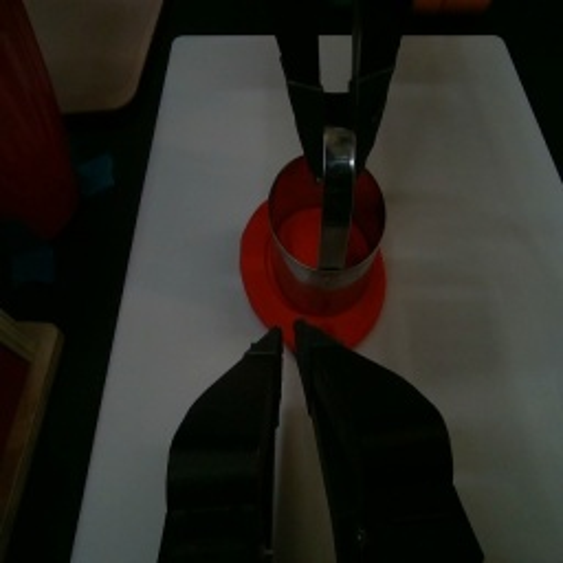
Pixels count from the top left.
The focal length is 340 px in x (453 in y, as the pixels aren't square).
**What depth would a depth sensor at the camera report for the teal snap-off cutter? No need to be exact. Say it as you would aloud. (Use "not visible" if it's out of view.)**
not visible

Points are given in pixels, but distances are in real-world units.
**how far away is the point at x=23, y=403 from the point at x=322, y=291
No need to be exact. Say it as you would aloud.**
one hundred forty-six millimetres

